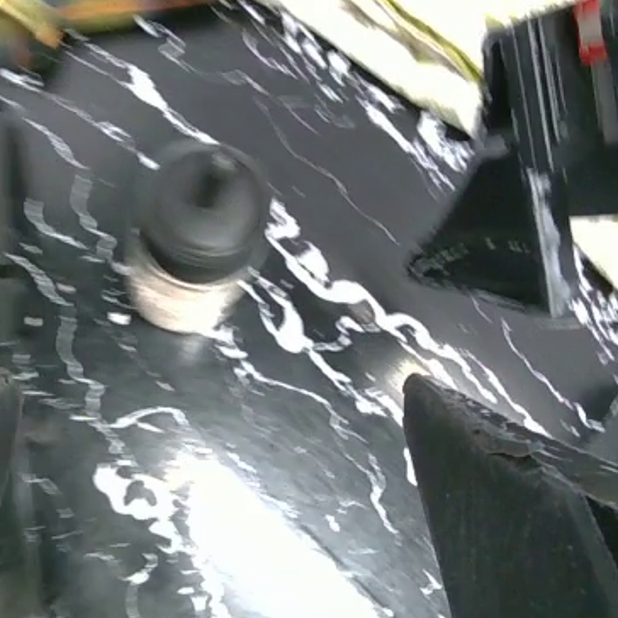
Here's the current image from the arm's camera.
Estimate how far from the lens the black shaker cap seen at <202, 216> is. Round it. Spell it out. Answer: eleven inches
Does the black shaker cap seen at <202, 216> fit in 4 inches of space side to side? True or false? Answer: true
